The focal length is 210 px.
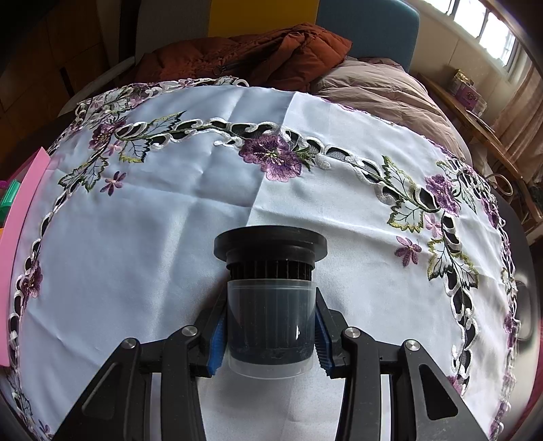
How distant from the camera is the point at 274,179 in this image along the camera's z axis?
0.163 metres

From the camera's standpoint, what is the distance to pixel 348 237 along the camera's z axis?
0.147 meters

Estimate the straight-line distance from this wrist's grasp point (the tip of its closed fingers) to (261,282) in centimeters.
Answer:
4.8

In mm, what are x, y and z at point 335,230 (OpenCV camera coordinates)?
(48, -5, 149)

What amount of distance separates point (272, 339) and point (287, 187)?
11.7cm

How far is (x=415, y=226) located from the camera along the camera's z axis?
159mm

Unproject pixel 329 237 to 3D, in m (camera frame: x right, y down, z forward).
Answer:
(0.042, 0.000, 0.146)

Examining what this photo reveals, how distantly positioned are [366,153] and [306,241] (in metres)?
0.165

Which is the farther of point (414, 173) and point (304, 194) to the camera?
point (414, 173)

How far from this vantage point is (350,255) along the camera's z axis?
14.2 centimetres

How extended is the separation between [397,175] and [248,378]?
0.736ft

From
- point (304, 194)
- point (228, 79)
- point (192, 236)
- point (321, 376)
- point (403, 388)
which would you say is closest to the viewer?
point (403, 388)

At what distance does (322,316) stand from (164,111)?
0.272m

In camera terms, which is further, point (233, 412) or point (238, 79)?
point (238, 79)

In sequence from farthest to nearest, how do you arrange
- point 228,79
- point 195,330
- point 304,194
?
point 228,79 → point 304,194 → point 195,330

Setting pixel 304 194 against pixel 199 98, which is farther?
pixel 199 98

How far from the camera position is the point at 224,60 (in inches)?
13.95

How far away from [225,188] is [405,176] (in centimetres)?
18.7

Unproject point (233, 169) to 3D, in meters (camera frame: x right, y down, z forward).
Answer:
(-0.030, -0.057, 0.165)

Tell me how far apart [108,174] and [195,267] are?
139 millimetres

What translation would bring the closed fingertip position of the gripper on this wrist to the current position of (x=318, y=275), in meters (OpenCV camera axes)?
(0.031, -0.011, 0.005)

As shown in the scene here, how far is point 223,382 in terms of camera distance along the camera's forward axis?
9.7 centimetres

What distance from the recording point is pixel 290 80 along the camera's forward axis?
353mm

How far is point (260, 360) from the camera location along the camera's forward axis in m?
0.078

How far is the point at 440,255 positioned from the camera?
0.484ft

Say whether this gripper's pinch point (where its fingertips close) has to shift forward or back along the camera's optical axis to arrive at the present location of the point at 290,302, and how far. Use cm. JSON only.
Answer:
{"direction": "back", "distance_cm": 4.6}

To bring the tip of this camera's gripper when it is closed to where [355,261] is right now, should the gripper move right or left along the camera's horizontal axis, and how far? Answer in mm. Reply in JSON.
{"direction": "right", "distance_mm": 60}
